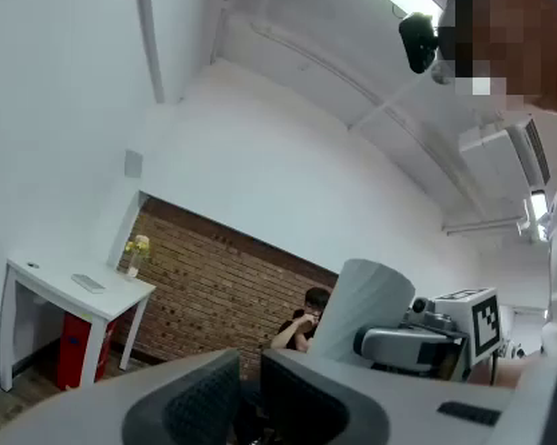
Query: What distance is the cup at x=367, y=304 from the camera at?
a) 16.5 centimetres
b) 29.9 centimetres
Result: a) 16.5 centimetres
Query: Which has the larger distance to the camera, the spot at pixel x=354, y=274 or the spot at pixel x=391, y=352?
a) the spot at pixel x=391, y=352
b) the spot at pixel x=354, y=274
Result: b) the spot at pixel x=354, y=274
Query: So is the spot at pixel x=406, y=358 further from the camera than 26 centimetres, would you say?
a) No
b) Yes
Result: a) No
Query: Please report the distance between the lens and the spot at pixel x=350, y=210.
a) 124.6 centimetres
b) 212.3 centimetres
Result: b) 212.3 centimetres
Query: Please verify whether the lens is less than 110 centimetres from the spot at pixel x=247, y=310.
a) No
b) Yes
Result: a) No
